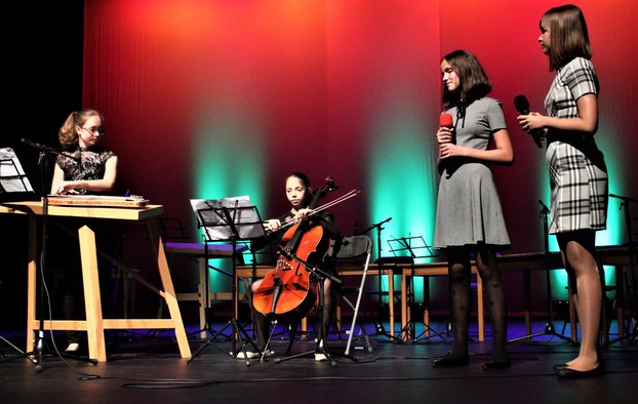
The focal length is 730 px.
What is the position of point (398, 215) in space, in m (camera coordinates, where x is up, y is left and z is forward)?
(-0.17, -0.95, 8.77)

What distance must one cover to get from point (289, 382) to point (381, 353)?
1608 millimetres

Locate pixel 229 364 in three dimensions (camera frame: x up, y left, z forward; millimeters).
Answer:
(-825, 456, 3722)

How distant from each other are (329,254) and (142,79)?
4.92 m

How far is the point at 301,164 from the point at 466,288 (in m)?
5.60

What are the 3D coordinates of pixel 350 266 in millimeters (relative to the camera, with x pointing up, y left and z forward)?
(-530, -258, 6066)

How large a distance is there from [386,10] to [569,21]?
608 centimetres

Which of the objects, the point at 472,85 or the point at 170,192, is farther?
the point at 170,192

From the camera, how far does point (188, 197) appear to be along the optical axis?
877 cm

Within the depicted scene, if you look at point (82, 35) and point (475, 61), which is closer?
point (475, 61)

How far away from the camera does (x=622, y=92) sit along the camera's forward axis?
28.4 ft

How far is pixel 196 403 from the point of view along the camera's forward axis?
2348 millimetres

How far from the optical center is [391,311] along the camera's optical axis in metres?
5.88

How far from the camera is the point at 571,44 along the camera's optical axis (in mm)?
3045

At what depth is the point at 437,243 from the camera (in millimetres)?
3392

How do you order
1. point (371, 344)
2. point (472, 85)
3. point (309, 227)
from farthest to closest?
1. point (371, 344)
2. point (309, 227)
3. point (472, 85)

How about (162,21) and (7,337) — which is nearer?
(7,337)

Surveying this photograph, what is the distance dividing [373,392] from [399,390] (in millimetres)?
102

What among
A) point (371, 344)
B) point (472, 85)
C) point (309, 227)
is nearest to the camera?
point (472, 85)

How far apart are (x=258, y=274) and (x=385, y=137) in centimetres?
350

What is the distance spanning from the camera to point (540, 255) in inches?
212

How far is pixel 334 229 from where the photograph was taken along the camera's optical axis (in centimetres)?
432

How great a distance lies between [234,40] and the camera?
8876 millimetres
